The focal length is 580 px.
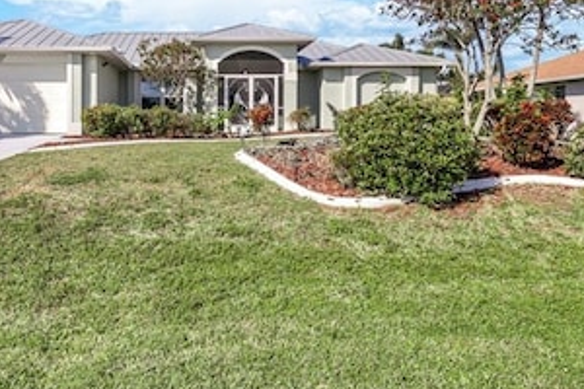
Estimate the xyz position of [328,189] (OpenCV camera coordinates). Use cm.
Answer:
(44, -9, 828)

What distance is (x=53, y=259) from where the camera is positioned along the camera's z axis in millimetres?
5428

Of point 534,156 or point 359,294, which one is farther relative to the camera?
point 534,156

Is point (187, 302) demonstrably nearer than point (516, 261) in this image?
Yes

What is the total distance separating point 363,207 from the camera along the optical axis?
7709 mm

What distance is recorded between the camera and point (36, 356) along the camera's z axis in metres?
3.76

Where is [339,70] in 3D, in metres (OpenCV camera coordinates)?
(1.78, -4.96, 23.34)

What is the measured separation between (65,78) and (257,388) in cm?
1650

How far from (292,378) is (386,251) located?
282 cm

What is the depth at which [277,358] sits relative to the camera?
13.3 feet

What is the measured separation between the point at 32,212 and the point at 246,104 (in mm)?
15399

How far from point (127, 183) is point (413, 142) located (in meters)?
4.02

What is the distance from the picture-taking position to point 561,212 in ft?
26.1

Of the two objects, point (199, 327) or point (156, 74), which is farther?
point (156, 74)

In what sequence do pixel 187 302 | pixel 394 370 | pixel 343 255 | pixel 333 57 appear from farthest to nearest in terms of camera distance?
pixel 333 57 → pixel 343 255 → pixel 187 302 → pixel 394 370

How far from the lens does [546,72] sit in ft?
87.2

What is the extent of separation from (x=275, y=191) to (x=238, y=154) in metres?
2.97

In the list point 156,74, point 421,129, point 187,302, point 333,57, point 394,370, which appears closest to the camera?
point 394,370

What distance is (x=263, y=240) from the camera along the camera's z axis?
21.2 ft

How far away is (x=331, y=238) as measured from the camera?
665 centimetres

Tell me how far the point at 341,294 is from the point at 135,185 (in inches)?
163

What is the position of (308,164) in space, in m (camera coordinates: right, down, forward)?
(0.22, -0.52, 9.73)

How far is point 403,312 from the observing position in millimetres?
5026
